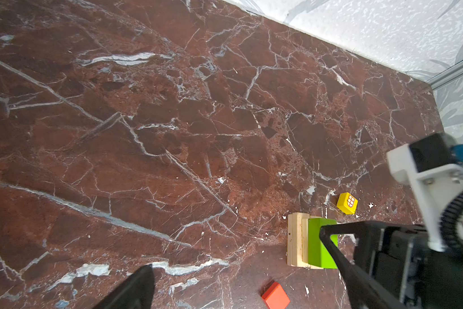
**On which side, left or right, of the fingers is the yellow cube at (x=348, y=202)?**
right

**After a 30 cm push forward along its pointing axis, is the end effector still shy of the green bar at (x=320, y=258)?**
nope

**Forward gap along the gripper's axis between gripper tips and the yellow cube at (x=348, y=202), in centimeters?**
23.5 cm

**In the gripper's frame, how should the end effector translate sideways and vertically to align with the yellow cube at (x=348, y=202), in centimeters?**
18.8 cm to the right / 13.1 cm down

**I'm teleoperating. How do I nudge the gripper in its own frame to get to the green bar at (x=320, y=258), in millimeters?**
93 mm to the right / 127 mm down / 115 mm forward

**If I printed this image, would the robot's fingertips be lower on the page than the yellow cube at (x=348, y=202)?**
yep

